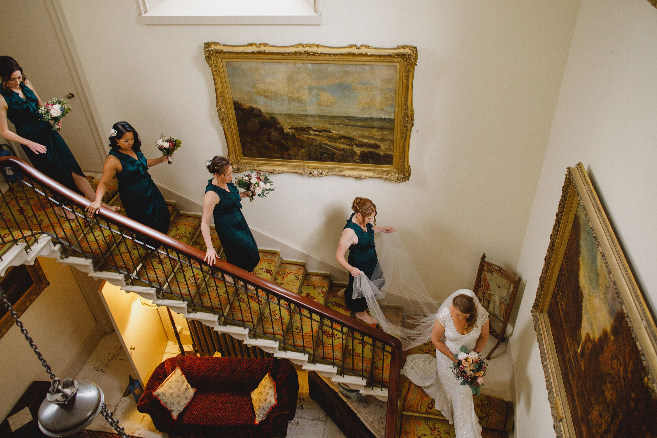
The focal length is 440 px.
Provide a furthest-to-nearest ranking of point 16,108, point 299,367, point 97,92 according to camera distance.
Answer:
point 299,367 → point 97,92 → point 16,108

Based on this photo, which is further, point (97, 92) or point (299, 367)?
point (299, 367)

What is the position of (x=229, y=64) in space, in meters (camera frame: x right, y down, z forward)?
(-1.00, -1.56, 4.49)

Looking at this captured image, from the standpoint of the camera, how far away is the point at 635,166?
2218 millimetres

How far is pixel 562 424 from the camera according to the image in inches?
109

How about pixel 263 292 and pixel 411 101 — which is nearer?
pixel 411 101

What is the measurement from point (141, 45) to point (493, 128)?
3.66m

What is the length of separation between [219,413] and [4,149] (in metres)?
4.14

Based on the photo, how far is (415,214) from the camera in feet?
16.5

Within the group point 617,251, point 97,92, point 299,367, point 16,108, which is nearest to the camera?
point 617,251

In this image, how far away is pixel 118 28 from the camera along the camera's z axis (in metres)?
4.58

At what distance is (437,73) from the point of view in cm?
411

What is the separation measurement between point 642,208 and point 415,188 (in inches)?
111

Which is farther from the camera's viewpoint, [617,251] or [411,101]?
[411,101]

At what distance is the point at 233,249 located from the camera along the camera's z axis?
4.65m

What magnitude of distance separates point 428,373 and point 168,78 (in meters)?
4.23

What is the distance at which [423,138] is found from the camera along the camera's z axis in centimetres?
450

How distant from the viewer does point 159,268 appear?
193 inches

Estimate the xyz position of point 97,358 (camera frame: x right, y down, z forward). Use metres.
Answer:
(-3.64, 2.20, 7.03)

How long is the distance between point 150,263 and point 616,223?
4340 millimetres

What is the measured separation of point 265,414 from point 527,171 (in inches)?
163

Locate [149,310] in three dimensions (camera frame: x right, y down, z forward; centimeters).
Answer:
(-269, 137, 671)

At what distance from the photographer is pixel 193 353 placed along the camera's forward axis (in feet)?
23.3
